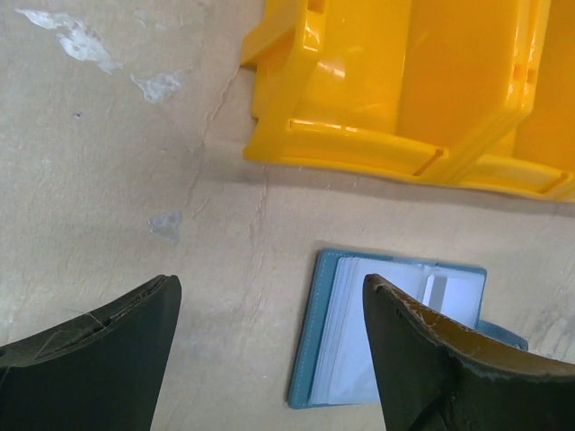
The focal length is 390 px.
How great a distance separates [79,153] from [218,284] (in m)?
0.096

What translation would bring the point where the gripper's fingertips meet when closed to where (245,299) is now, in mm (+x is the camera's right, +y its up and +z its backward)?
(-17, -22, -74)

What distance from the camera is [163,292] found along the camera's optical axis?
12.6 centimetres

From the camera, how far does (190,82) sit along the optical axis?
19.6 centimetres

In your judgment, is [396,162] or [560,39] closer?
[396,162]

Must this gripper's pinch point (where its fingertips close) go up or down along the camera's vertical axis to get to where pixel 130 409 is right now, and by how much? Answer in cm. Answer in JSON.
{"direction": "down", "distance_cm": 2.5}

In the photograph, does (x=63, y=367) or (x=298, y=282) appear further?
(x=298, y=282)

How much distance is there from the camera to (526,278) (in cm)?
33.5

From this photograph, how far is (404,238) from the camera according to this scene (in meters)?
0.268

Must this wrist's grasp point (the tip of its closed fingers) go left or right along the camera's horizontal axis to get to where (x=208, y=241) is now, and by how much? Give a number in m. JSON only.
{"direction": "left", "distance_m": 0.036}

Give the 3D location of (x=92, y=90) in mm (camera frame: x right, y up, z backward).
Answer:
(-90, 58, -178)

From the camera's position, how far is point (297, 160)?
19.2 centimetres

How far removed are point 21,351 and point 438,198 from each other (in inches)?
10.39

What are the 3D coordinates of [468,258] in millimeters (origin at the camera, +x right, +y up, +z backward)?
(142, -33, -299)

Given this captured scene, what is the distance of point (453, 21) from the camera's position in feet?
0.700

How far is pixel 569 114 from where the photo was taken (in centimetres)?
26.9

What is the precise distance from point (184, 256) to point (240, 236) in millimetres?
32

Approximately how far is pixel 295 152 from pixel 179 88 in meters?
0.067

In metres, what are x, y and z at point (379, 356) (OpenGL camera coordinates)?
(0.029, -0.045, -0.121)

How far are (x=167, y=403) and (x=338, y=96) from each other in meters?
0.200

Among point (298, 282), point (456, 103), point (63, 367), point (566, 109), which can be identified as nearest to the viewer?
point (63, 367)

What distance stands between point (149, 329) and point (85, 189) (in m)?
0.098

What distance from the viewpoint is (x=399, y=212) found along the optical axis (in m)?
0.264

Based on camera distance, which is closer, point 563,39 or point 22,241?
point 22,241

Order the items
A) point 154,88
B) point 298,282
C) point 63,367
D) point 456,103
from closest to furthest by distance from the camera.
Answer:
point 63,367
point 154,88
point 456,103
point 298,282

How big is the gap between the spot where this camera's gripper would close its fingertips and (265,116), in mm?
71

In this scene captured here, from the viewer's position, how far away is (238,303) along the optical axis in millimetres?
221
